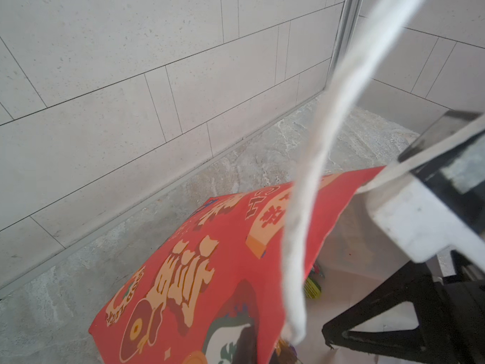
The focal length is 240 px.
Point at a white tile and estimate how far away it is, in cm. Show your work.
Position in the image: (1, 173)
Endpoints: (25, 117), (55, 200)
Size in the image = √((55 - 25)² + (200 - 117)²) = 88 px
True size ≈ 12.1 cm
Depth = focal length · true size / size in the image = 240 · 12.1 / 88 = 33.0 cm
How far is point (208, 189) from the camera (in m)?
0.475
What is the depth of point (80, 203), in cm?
40.6
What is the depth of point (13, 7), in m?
0.254
